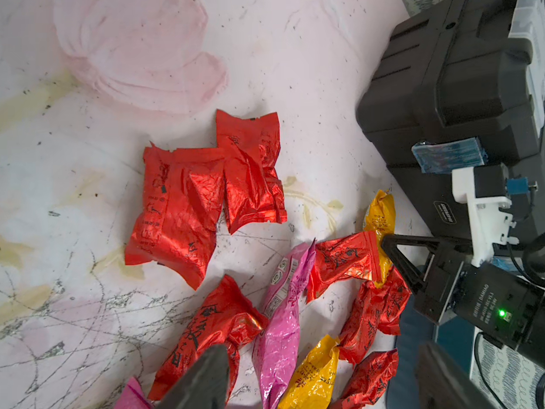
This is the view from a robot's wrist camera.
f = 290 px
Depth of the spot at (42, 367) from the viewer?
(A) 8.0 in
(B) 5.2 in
A

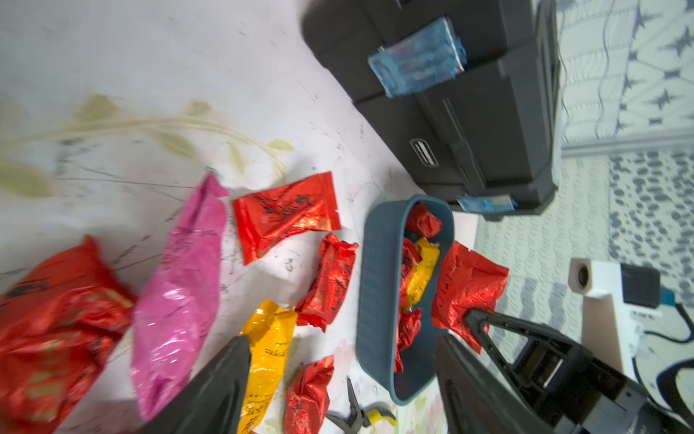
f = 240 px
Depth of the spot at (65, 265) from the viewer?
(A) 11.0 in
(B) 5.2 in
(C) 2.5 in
B

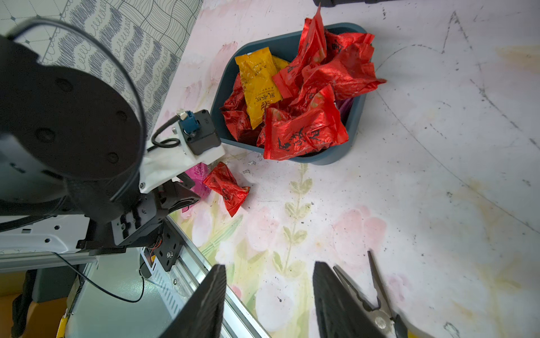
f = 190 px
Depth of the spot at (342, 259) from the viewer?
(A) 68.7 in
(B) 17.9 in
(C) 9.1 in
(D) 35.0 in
C

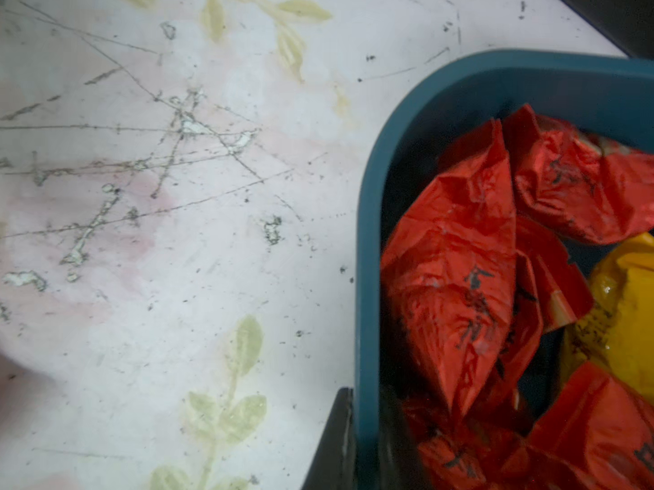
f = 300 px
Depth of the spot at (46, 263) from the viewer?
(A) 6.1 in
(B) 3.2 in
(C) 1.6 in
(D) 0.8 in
A

